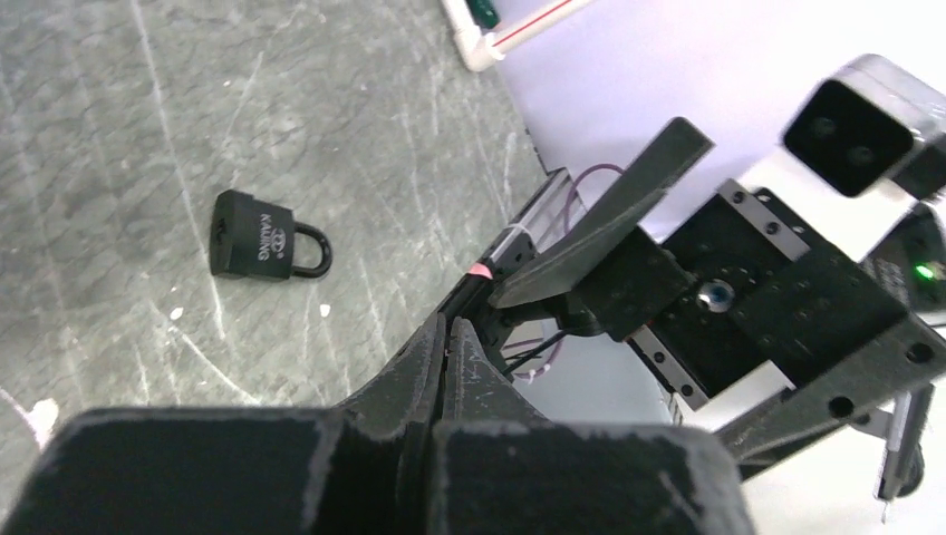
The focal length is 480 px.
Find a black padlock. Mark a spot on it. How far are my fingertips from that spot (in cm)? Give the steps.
Where the fingertips would meet: at (452, 327), depth ≈ 14.9 cm
Black padlock: at (254, 227), depth ≈ 31.6 cm
Ahead = object depth - fingertip depth = 31.6 - 14.9 = 16.7 cm
Right of the fingertips ≈ -13.7 cm
Down from the fingertips ≈ -4.6 cm
Distance = √(ahead² + right² + down²) = √(16.7² + (-13.7)² + (-4.6)²) = 22.1 cm
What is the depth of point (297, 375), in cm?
35.0
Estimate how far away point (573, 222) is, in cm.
73.3
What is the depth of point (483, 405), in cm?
8.1
